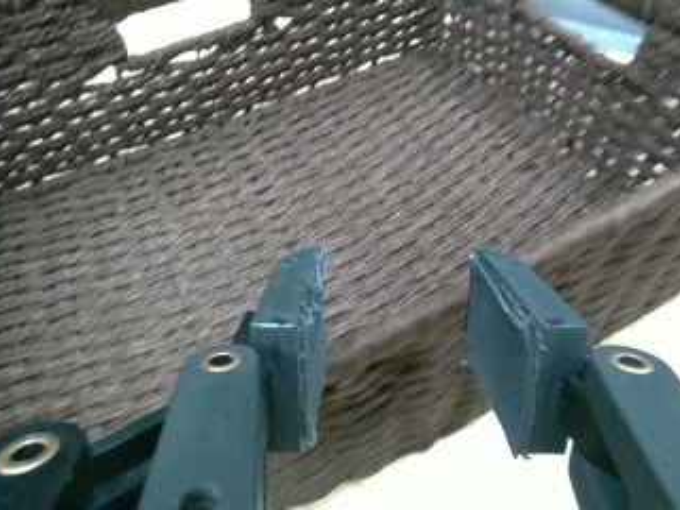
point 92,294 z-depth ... 26.0 cm
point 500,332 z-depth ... 8.3 cm
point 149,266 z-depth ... 26.8 cm
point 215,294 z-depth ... 25.4 cm
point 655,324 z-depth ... 22.6 cm
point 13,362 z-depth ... 23.9 cm
